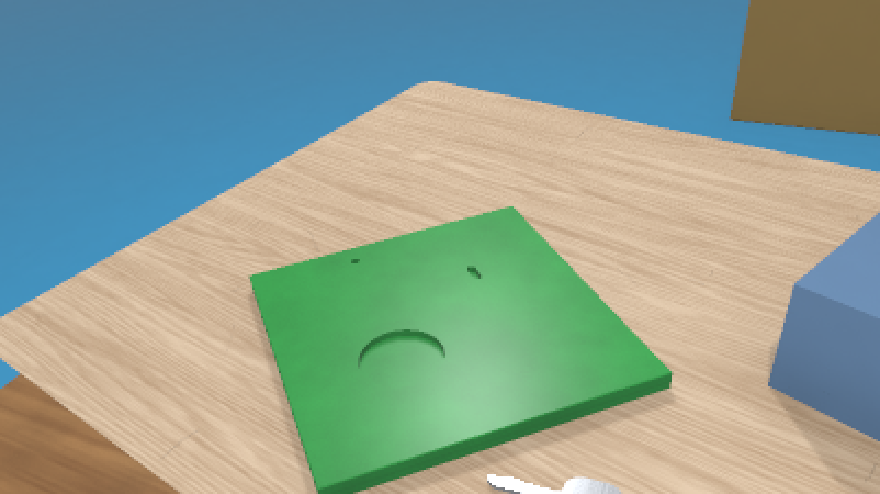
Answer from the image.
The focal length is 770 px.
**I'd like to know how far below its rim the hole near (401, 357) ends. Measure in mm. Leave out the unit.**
4

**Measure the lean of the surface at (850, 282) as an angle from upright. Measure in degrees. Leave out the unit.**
90

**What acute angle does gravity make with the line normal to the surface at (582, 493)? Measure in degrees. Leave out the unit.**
0

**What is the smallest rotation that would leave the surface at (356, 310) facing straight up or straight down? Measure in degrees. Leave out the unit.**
0

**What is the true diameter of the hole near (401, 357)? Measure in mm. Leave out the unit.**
40

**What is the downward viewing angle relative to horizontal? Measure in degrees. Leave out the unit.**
33

